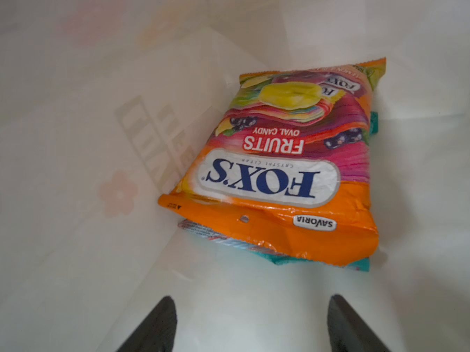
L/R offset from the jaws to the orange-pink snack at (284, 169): 2.2 centimeters to the right
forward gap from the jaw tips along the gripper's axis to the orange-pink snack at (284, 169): 8.8 centimeters
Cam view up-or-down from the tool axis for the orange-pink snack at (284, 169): Up
